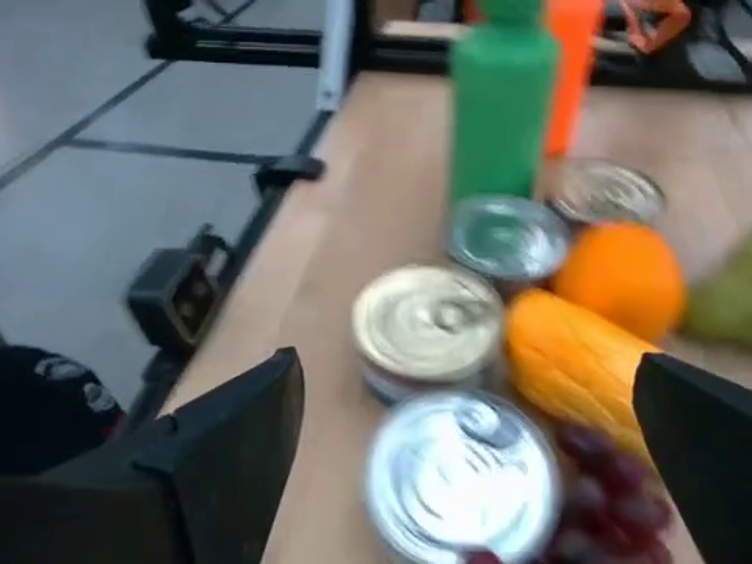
Which side border of the image, right or left, has more space between it and the orange round fruit located at x=619, y=276? Answer: left
Would cropping away the left half of this picture keep the orange round fruit located at x=619, y=276 in view? Answer: yes
